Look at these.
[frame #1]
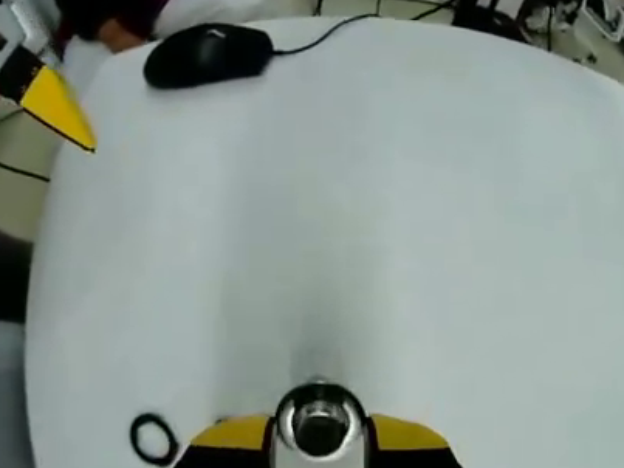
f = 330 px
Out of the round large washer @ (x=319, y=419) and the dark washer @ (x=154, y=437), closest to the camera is the round large washer.
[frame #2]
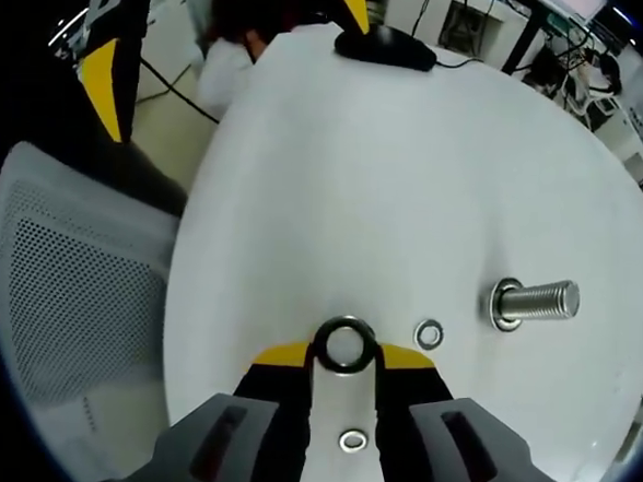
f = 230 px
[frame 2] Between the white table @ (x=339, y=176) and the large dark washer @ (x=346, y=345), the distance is 10.8 centimeters.
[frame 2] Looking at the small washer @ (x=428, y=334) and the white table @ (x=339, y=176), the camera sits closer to the small washer.
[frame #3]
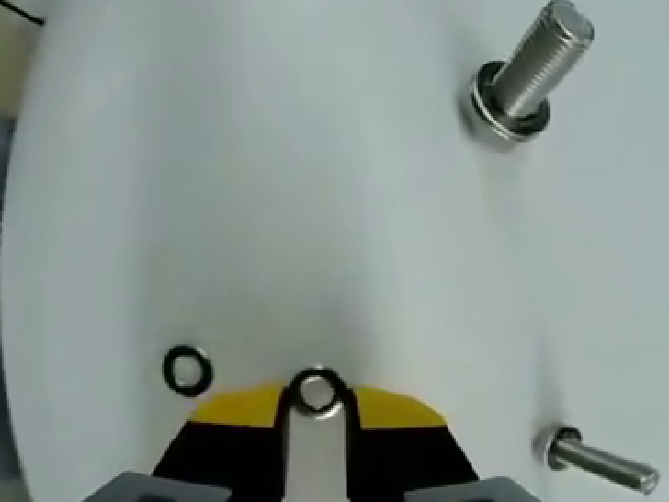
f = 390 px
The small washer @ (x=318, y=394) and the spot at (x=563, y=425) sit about 10.6 centimeters from each other.
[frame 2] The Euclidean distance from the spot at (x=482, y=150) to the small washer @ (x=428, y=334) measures 15.9 centimeters.
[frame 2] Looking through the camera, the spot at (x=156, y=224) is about 14.2 centimeters away.
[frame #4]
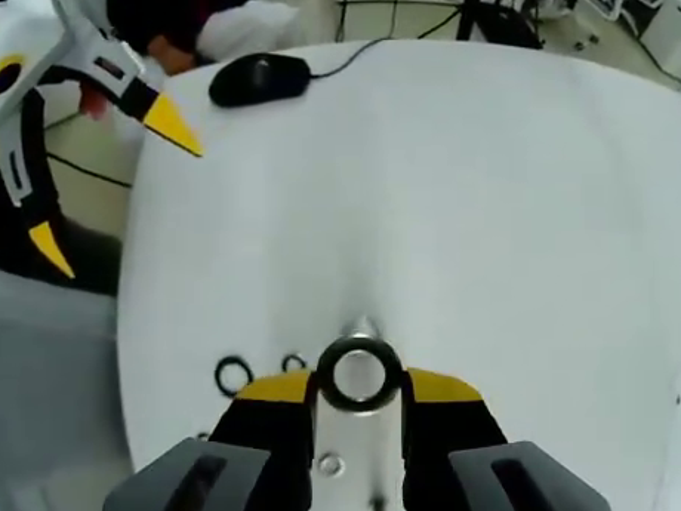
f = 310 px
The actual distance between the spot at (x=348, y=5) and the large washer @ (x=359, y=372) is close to 190.9 centimeters.
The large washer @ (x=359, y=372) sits 22.0 centimeters from the camera.
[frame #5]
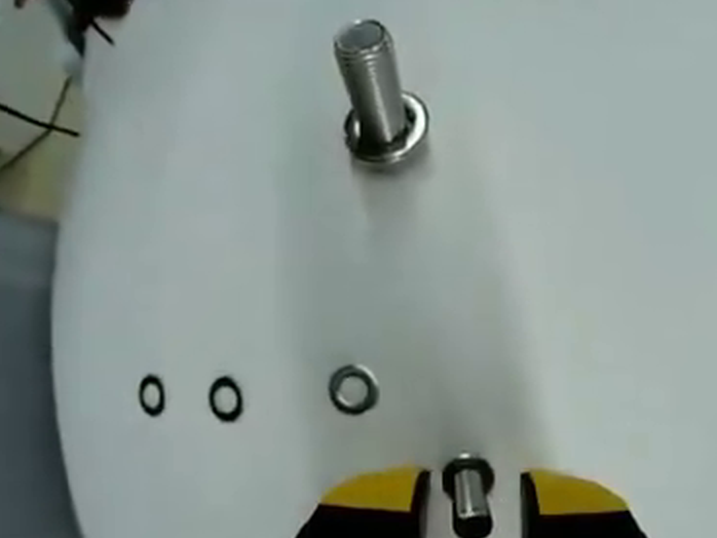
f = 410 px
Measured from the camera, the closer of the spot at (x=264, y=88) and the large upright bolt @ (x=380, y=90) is the large upright bolt @ (x=380, y=90).
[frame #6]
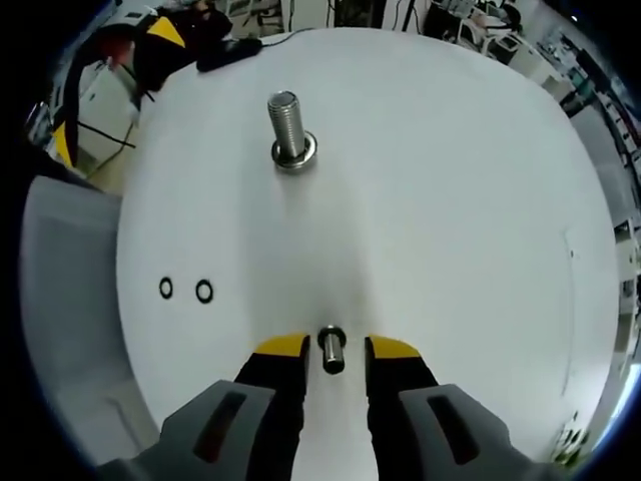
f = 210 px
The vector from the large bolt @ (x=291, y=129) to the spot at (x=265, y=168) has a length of 5.5 centimeters.
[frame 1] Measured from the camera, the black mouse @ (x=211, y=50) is 22.4 centimeters away.
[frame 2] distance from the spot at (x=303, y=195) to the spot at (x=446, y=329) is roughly 12.6 centimeters
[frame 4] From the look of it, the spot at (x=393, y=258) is 24.1 centimeters from the camera.
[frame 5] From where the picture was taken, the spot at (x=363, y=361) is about 15.8 centimeters away.
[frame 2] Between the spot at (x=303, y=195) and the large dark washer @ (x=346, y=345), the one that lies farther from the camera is the spot at (x=303, y=195).
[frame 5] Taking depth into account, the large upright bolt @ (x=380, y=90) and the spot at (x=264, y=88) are 10.8 centimeters apart.
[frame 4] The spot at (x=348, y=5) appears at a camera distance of 138.3 centimeters.
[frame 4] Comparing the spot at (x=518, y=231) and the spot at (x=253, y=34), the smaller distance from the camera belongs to the spot at (x=518, y=231).
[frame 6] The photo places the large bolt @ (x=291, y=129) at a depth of 12.3 centimeters.
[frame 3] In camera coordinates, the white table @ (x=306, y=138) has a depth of 14.8 centimeters.
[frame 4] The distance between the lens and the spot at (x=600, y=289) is 21.8 centimeters.
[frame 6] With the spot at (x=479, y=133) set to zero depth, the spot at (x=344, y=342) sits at -4.4 centimeters.
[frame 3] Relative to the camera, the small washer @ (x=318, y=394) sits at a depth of 13.0 centimeters.
